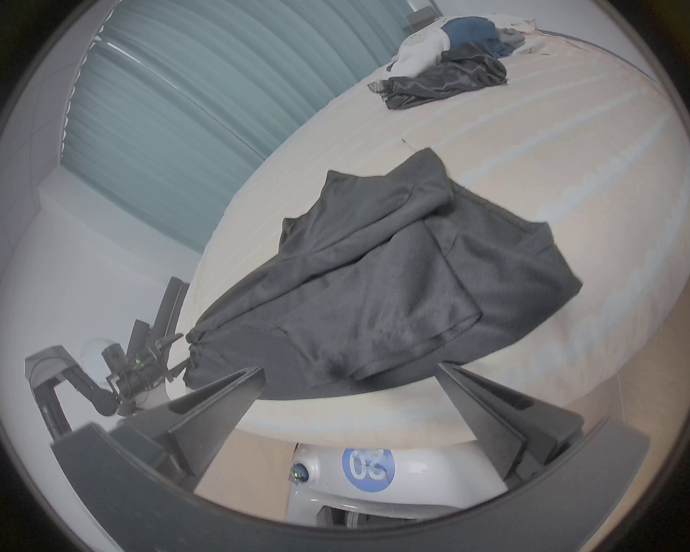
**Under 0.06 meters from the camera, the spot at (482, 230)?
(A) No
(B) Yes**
A

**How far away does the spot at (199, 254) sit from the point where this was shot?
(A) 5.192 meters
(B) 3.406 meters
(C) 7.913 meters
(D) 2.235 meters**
D

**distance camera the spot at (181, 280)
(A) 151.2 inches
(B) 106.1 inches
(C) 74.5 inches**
C

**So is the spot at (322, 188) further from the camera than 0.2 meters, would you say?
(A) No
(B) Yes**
B

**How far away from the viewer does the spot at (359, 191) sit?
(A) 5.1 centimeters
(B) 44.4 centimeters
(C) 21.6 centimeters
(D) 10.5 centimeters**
C

